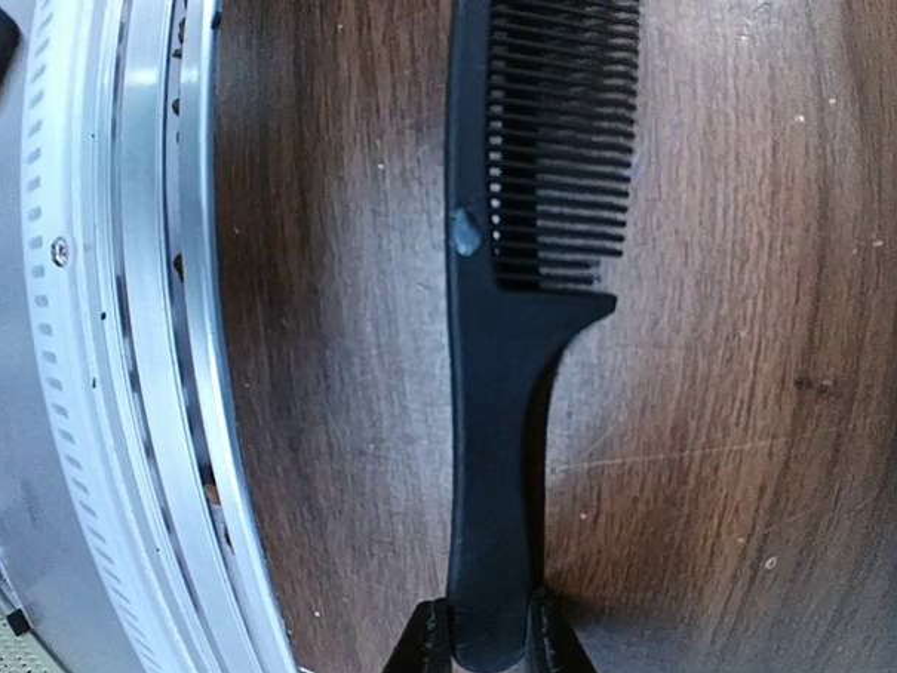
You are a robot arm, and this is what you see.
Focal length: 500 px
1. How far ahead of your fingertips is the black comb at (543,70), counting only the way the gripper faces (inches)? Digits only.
0.6
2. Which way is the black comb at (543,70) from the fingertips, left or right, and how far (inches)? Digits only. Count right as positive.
0.3
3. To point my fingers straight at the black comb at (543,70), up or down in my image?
up
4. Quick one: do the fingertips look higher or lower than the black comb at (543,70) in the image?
lower
